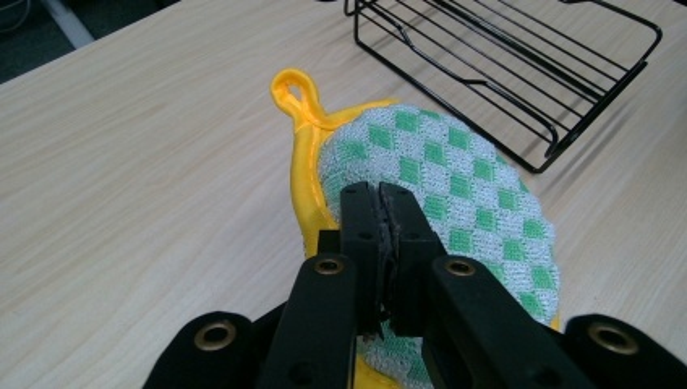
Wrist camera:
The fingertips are 11.8 centimeters off the table.
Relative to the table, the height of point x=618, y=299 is 0.0 centimeters.
